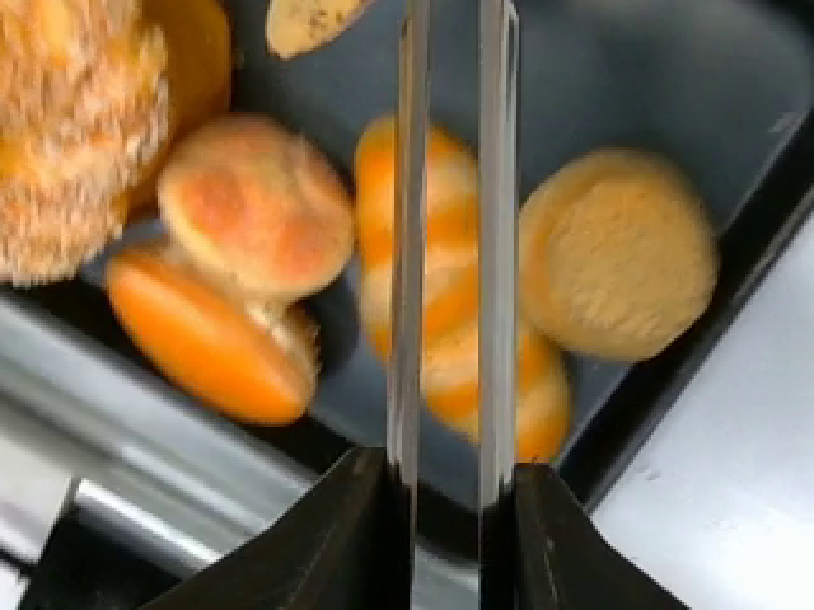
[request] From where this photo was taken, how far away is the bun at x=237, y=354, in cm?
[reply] 33.6 cm.
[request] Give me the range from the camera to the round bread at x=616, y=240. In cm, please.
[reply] 31.2 cm.
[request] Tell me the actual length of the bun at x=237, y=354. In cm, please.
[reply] 7.9 cm.
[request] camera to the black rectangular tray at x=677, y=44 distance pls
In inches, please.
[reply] 12.8 in.
